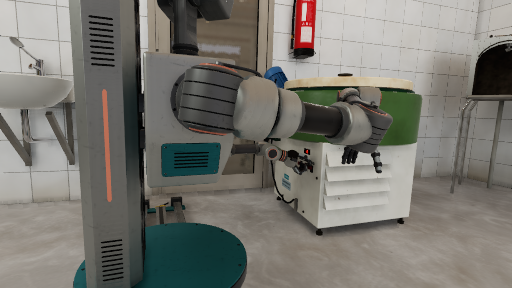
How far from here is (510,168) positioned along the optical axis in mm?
2412

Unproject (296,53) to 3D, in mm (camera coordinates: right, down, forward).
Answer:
(306, -683, 1995)

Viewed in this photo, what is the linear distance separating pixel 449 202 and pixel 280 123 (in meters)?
2.129

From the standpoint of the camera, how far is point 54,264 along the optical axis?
108.7cm

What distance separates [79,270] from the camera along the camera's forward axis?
656 millimetres

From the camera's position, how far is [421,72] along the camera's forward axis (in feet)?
8.283

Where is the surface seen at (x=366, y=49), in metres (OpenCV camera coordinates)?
(0.966, -0.826, 2.312)

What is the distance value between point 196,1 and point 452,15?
9.568ft

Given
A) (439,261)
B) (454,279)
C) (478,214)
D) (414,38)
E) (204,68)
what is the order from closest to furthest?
(204,68)
(454,279)
(439,261)
(478,214)
(414,38)

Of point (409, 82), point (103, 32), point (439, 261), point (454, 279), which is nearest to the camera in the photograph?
point (103, 32)

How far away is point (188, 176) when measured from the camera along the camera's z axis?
0.575 meters

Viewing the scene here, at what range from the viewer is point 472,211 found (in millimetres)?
1815

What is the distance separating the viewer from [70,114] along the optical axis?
67.37 inches

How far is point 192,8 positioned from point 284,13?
5.250 ft

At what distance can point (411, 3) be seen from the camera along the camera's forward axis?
2382mm

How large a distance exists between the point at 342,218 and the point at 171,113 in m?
1.190

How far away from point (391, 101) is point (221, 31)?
128.9 centimetres

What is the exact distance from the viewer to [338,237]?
138.9 cm

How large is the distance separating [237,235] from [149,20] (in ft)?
4.916

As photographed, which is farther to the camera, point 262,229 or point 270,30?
point 270,30

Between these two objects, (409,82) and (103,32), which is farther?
(409,82)

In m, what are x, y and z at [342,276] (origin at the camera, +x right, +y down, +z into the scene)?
(0.348, 0.533, 1.064)

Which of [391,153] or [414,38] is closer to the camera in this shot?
[391,153]
